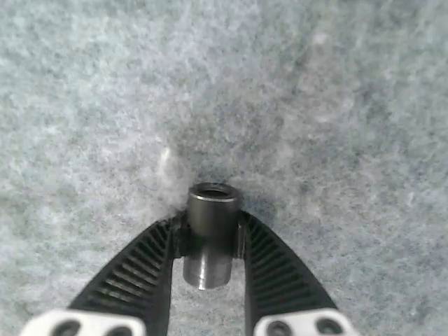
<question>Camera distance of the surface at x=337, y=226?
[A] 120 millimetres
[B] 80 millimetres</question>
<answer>A</answer>
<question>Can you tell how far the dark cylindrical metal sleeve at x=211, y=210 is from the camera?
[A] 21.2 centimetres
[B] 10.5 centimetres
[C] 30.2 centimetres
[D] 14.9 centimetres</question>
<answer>B</answer>
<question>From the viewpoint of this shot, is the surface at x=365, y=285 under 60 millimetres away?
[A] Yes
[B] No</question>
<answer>B</answer>
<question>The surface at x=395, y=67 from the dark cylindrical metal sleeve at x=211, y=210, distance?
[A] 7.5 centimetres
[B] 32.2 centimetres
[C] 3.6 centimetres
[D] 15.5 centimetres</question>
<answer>A</answer>
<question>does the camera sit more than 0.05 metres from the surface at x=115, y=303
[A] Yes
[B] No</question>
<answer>A</answer>
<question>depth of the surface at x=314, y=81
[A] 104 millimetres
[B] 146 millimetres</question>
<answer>A</answer>
